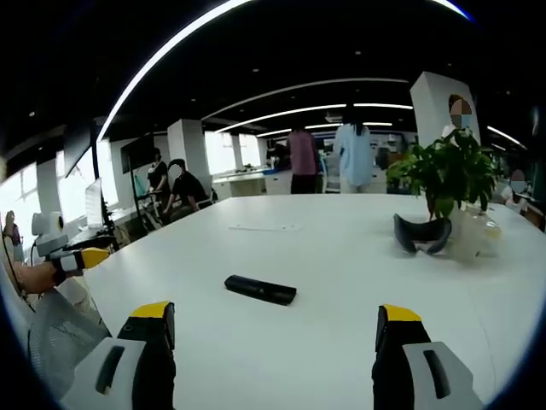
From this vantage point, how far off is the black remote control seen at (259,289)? 0.319 metres
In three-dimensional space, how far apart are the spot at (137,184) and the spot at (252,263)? 1.734 metres
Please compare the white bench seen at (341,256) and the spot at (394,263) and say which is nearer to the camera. the spot at (394,263)
